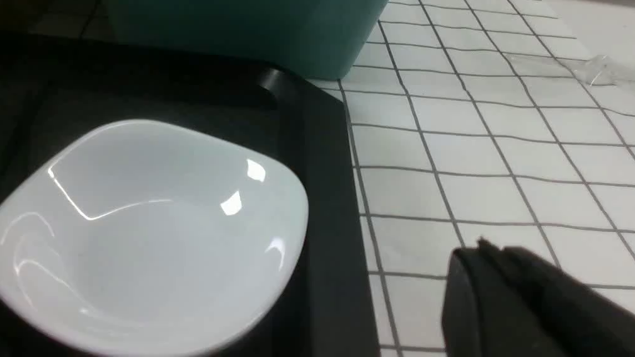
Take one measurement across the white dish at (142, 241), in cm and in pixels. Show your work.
Real span ~ 12.7 cm
Opposite edges: (9, 197), (283, 288)
Span in the image = sqrt((283 - 9)**2 + (288 - 197)**2) = 289 px
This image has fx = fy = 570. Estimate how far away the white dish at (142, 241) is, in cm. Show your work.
Depth = focal length * real span / span in the image = 570 * 12.7 / 289 = 25.0 cm
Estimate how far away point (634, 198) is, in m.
0.352
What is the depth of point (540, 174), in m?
0.361
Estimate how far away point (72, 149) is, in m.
0.282
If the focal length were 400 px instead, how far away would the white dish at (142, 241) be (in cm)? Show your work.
Depth = focal length * real span / span in the image = 400 * 12.7 / 289 = 17.6 cm
